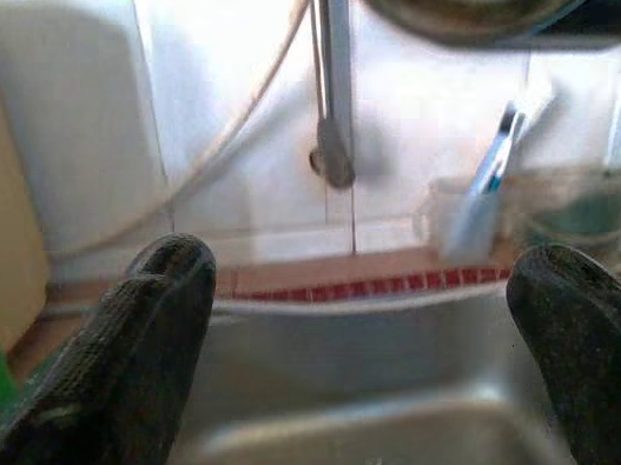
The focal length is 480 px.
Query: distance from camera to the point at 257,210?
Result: 49.2 cm
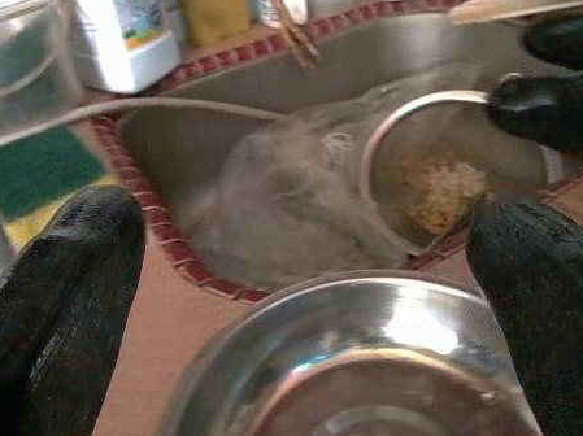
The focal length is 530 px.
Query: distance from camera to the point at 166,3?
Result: 51.8 cm
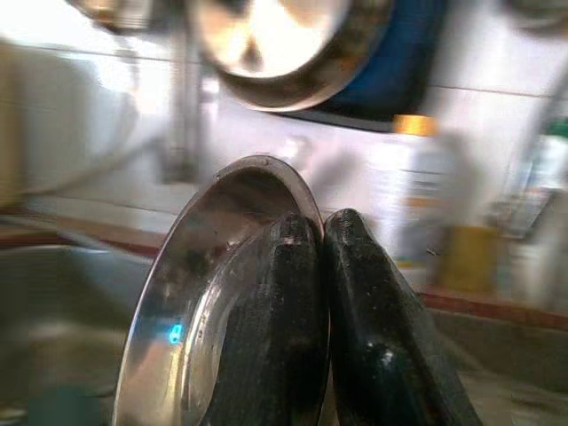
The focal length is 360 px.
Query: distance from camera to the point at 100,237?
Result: 53.6 cm
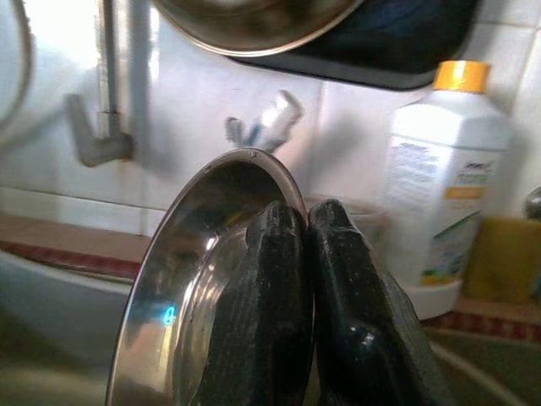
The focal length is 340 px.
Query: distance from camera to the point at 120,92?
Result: 35.7 cm
